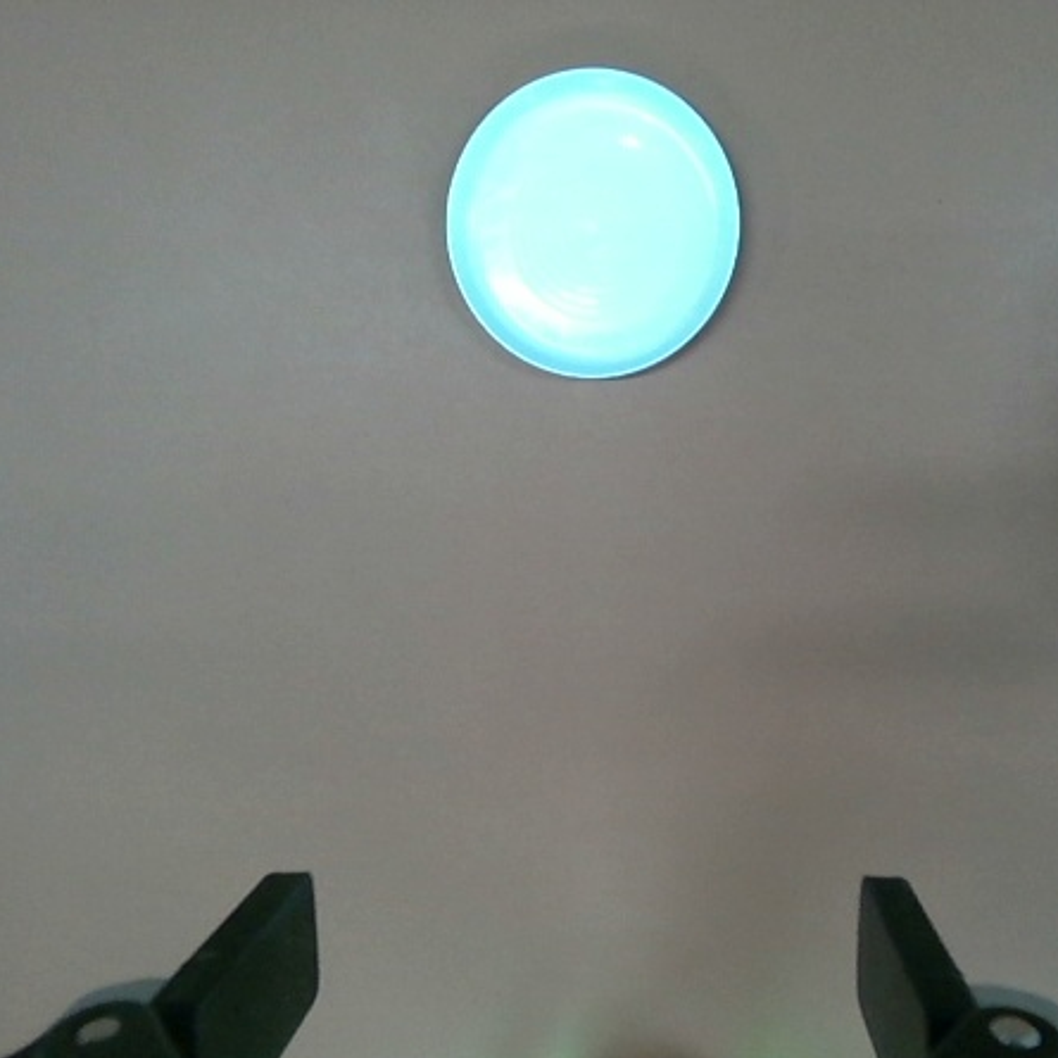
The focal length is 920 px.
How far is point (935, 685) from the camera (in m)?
0.648
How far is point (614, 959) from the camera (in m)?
0.707
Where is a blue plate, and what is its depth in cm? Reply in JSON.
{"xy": [593, 200], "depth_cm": 58.3}
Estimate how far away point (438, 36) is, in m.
0.573
